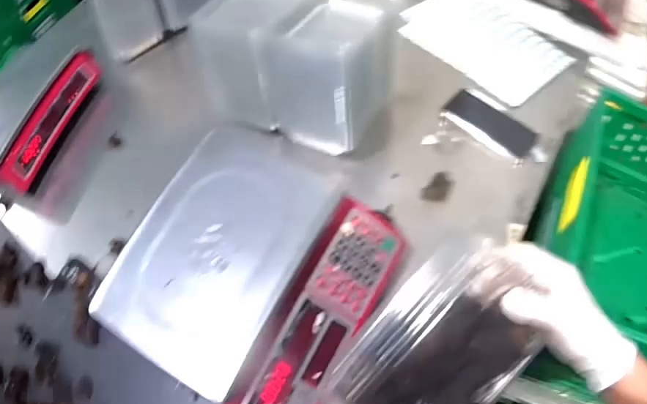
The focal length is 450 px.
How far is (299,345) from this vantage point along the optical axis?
0.496 meters

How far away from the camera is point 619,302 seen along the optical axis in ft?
1.934

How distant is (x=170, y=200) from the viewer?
0.549 meters

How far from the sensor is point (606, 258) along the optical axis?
2.073 ft

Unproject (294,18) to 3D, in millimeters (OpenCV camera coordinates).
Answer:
(-50, -243, 570)

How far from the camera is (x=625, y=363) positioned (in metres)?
0.279

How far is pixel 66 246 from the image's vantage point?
642 mm

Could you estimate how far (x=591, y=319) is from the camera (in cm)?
29.1

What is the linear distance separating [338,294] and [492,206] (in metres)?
0.269

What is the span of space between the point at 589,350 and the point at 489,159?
1.386 ft

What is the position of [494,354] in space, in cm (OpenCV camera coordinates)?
(12.9, 11.8, 31.4)

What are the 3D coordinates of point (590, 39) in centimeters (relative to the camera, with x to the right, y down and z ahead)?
(52.6, -35.6, 76.9)

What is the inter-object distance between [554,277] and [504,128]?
441mm

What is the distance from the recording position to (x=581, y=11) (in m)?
0.757

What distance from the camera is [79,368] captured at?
0.556 m

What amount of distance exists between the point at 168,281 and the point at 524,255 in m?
0.385

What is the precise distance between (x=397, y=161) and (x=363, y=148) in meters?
0.056

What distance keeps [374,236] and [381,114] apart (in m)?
0.221
